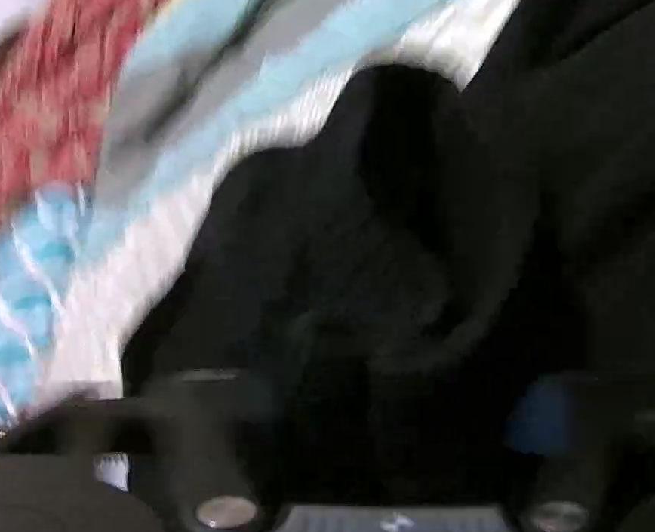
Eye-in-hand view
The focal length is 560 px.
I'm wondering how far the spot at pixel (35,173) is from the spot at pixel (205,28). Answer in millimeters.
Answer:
476 millimeters
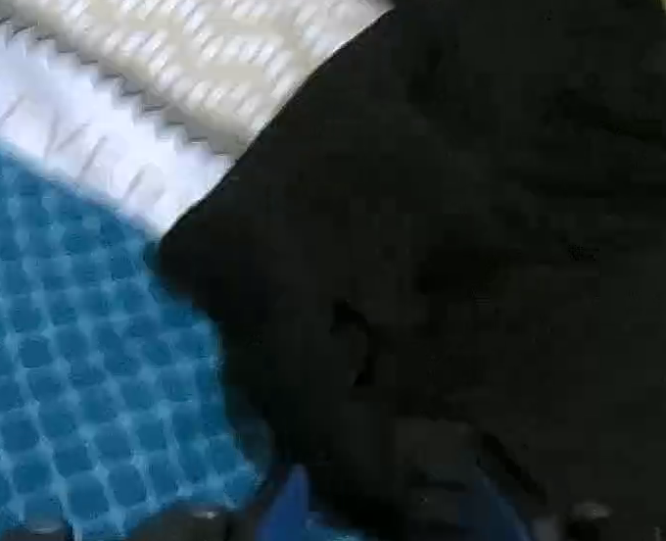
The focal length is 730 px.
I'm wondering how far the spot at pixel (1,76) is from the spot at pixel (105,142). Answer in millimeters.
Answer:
53 millimeters
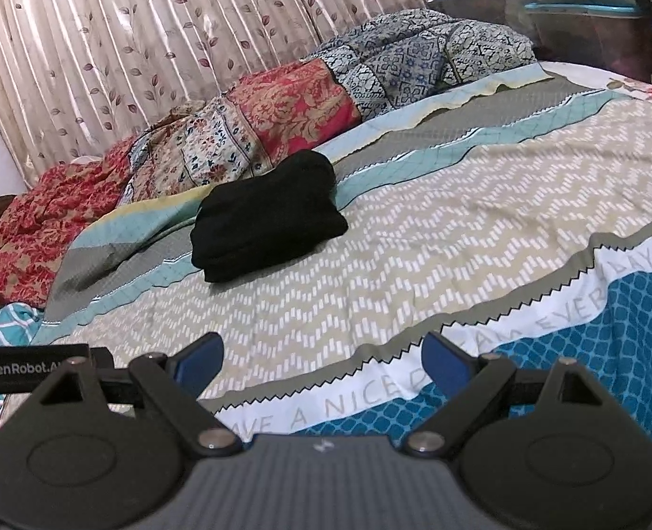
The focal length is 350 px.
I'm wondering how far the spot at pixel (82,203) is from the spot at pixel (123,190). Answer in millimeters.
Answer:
185 millimeters
